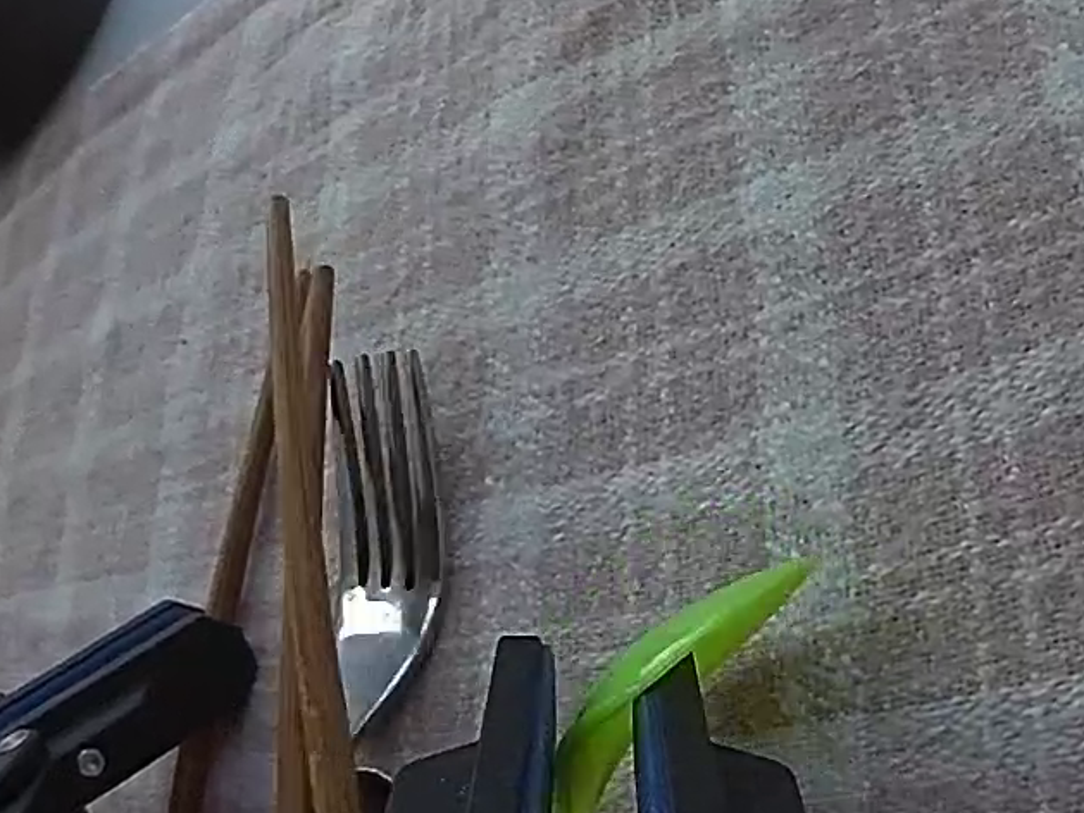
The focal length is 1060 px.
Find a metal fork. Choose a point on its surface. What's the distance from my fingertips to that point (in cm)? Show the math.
Where the fingertips would meet: pixel (602, 687), depth ≈ 12.9 cm
Metal fork: pixel (388, 521), depth ≈ 17.0 cm
Forward = object depth − fingertip depth = 17.0 − 12.9 = 4.1 cm
Right of the fingertips ≈ -3.4 cm
Down from the fingertips ≈ -1.6 cm
Distance = √(forward² + right² + down²) = √(4.1² + (-3.4)² + (-1.6)²) = 5.6 cm
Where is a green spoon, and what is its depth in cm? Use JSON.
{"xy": [722, 620], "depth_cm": 11.8}
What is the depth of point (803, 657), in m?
0.126
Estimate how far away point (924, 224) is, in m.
0.135
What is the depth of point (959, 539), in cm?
11.9
